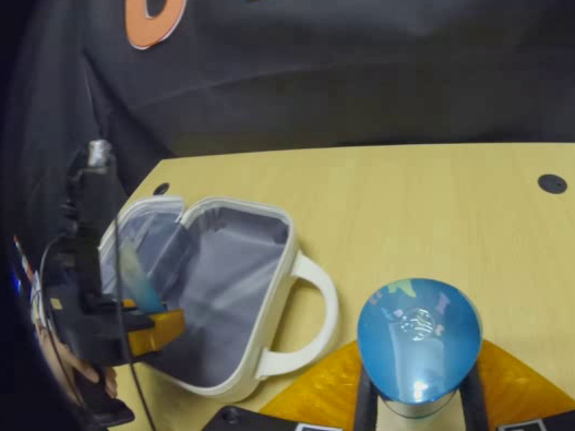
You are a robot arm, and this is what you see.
### Estimate the true distance between the table at (481, 241) and the bottle at (417, 334). (Unit: millimeters) Leave out the unit.
395

### Estimate the true distance between pixel (519, 280) and pixel (350, 141). (Unit: millimeters) Leave out the unit.
498

### Estimate the true distance between pixel (319, 414) and pixel (128, 152). (Unit: millimeters) Leave out the unit.
1067

### Estimate the true distance between pixel (363, 171) and pixel (445, 26). (Unit: millimeters) Leave out the unit.
331

### whats closer to the camera pixel (445, 26) or the bottle at (417, 334)
bottle at (417, 334)

### Give me the depth of the table at (481, 241). (Unit: millimeters) Leave out the unit.
421

### which is nearer, pixel (519, 280) or pixel (562, 55)
pixel (519, 280)

